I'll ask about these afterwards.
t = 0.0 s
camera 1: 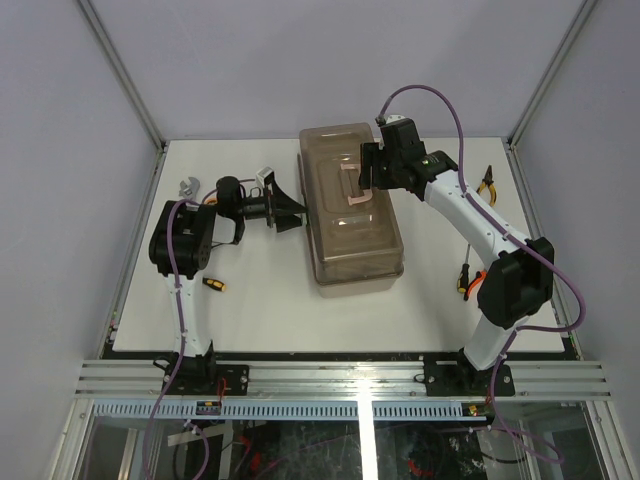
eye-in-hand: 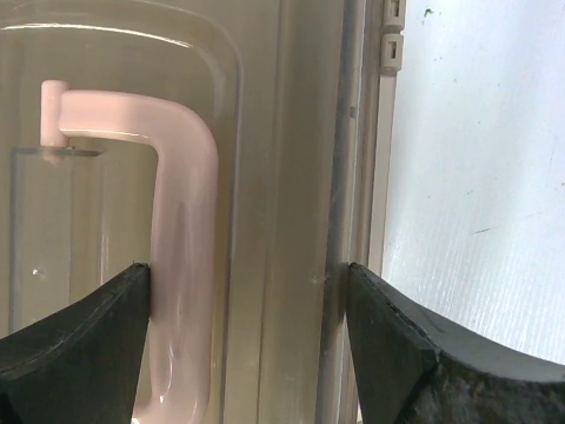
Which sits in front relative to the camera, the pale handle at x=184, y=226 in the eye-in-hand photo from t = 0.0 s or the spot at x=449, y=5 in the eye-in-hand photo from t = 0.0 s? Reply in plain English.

In the comparison between the pale handle at x=184, y=226 in the eye-in-hand photo from t = 0.0 s and the spot at x=449, y=5 in the eye-in-hand photo from t = 0.0 s, the closer to the camera is the pale handle at x=184, y=226 in the eye-in-hand photo from t = 0.0 s.

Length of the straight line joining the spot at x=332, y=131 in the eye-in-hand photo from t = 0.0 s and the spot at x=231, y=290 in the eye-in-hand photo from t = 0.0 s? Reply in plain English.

In the real scene, the spot at x=332, y=131 in the eye-in-hand photo from t = 0.0 s and the spot at x=231, y=290 in the eye-in-hand photo from t = 0.0 s are separated by 56 mm, point to point.

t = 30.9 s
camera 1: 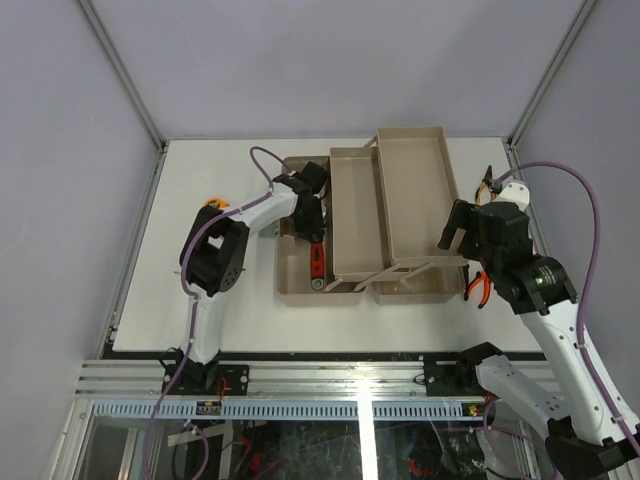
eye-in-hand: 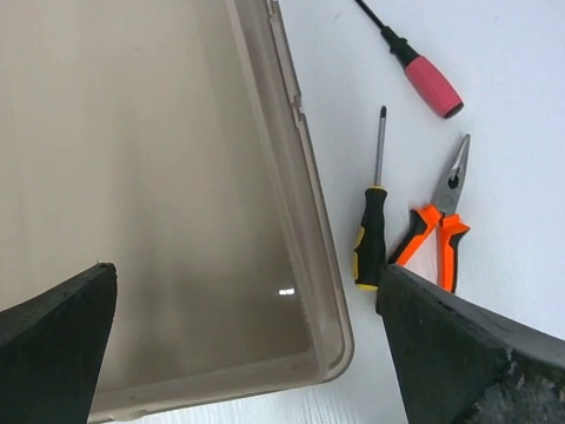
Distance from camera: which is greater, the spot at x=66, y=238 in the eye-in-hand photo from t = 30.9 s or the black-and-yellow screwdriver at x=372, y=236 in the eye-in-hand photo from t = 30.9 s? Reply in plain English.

Ranking the spot at x=66, y=238 in the eye-in-hand photo from t = 30.9 s and the black-and-yellow screwdriver at x=372, y=236 in the eye-in-hand photo from t = 30.9 s by depth, the farther comes out as the black-and-yellow screwdriver at x=372, y=236 in the eye-in-hand photo from t = 30.9 s.

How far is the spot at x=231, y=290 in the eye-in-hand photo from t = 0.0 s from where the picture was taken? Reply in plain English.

The distance from the camera to the spot at x=231, y=290 in the eye-in-hand photo from t = 0.0 s is 139 mm.

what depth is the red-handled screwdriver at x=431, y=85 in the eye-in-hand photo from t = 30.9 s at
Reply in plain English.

The distance between the lens and the red-handled screwdriver at x=431, y=85 in the eye-in-hand photo from t = 30.9 s is 388 mm.

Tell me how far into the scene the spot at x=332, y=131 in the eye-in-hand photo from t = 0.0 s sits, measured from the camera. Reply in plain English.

The z-distance from the camera to the spot at x=332, y=131 in the eye-in-hand photo from t = 0.0 s is 135 mm.

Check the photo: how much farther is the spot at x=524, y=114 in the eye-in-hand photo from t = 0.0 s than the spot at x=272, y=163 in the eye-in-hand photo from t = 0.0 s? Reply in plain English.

The additional distance from the camera to the spot at x=524, y=114 in the eye-in-hand photo from t = 0.0 s, beyond the spot at x=272, y=163 in the eye-in-hand photo from t = 0.0 s, is 189 mm.

